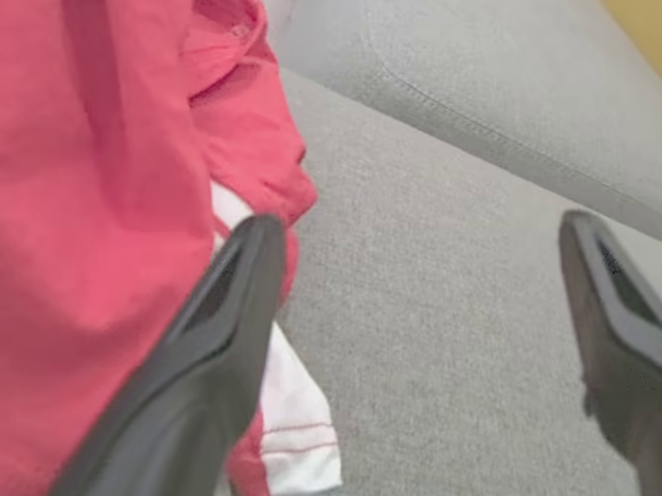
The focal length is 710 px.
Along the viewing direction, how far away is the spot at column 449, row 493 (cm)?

23.5

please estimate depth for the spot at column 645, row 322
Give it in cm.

8.2

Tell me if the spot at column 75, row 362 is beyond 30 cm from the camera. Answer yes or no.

No

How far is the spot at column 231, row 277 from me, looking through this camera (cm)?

9.0

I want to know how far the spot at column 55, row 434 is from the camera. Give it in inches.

6.8

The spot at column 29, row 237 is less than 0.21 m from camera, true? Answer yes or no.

Yes

